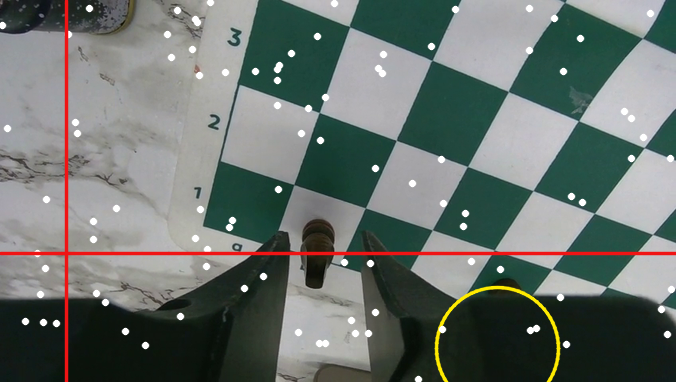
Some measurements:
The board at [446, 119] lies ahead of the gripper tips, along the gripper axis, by 43 millimetres.
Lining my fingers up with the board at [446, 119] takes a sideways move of 55 millimetres right.
